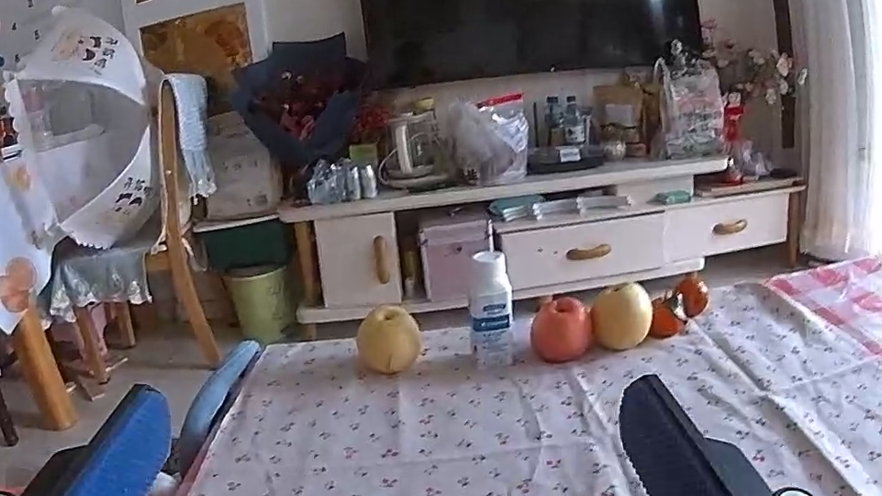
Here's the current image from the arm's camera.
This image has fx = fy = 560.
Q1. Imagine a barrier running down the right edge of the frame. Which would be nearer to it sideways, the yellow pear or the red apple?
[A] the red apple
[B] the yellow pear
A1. A

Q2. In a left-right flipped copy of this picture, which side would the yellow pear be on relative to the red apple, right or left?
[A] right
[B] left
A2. A

